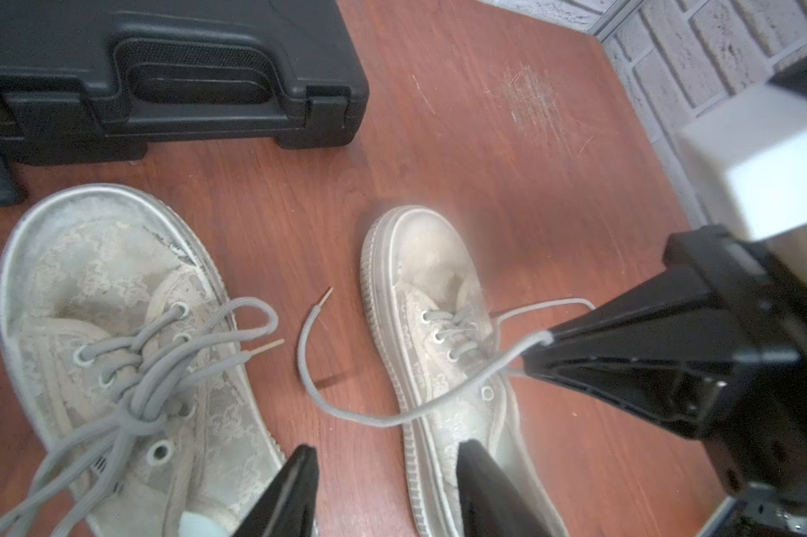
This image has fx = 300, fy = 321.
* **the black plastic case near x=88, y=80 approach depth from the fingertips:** 0.125 meters
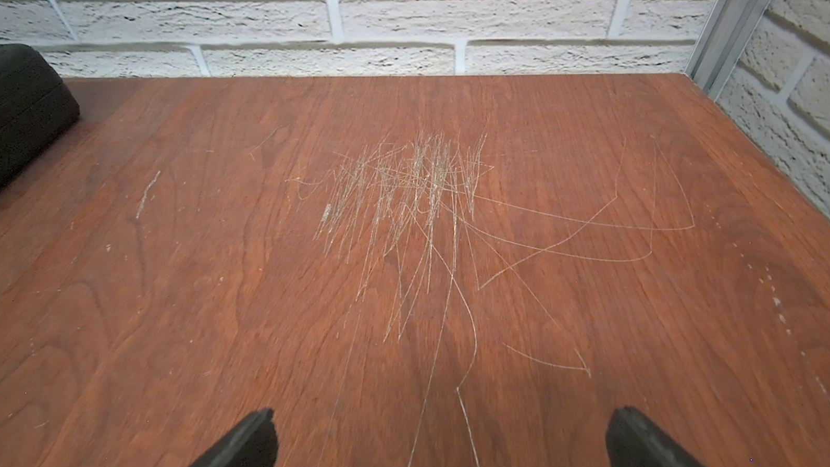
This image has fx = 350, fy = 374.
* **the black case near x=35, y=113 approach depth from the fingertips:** 0.228 meters
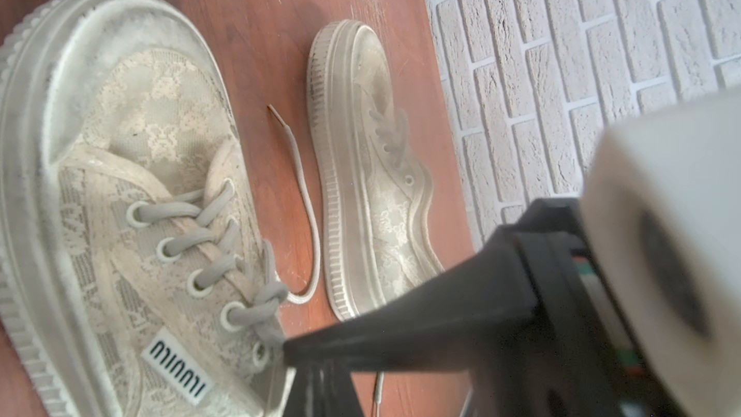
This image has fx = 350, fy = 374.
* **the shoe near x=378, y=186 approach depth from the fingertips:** 0.170 meters
